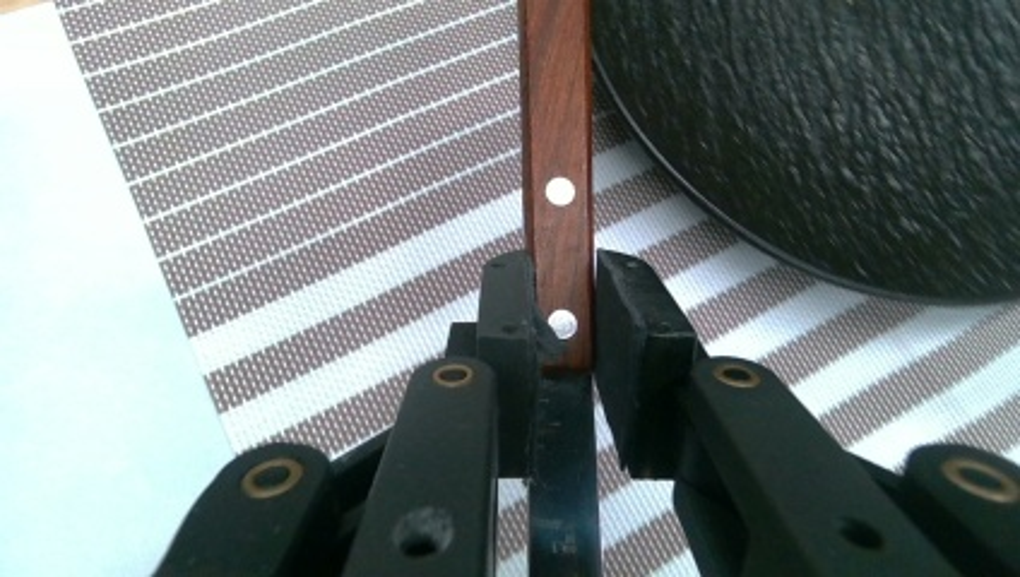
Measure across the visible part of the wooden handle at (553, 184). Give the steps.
True span: about 1.3 cm
Edge pixels: (523, 185), (590, 184)
Span in the image = sqrt((590 - 523)^2 + (185 - 184)^2) = 67 px
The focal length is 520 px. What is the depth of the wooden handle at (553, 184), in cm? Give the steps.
Depth = focal length * true span / span in the image = 520 * 1.3 / 67 = 10.1 cm
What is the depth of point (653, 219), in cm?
16.2
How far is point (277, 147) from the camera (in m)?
0.157
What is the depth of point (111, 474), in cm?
13.3
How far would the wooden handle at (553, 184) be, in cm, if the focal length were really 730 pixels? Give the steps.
Depth = focal length * true span / span in the image = 730 * 1.3 / 67 = 14.2 cm
